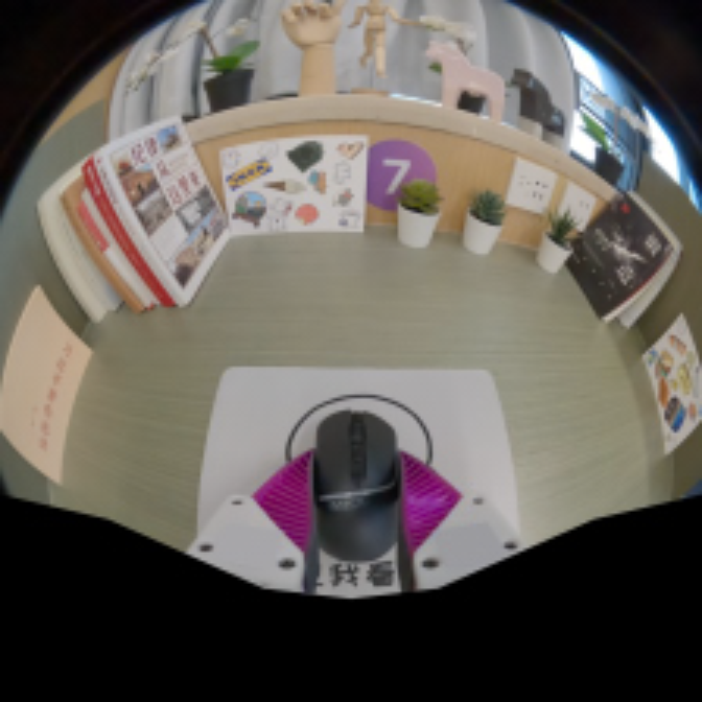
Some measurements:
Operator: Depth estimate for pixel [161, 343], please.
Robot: Approximately 0.256 m.
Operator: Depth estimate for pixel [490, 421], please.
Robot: Approximately 0.211 m.
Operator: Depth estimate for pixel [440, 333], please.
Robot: Approximately 0.269 m.
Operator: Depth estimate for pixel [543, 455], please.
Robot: Approximately 0.190 m.
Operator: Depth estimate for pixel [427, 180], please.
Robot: Approximately 0.322 m.
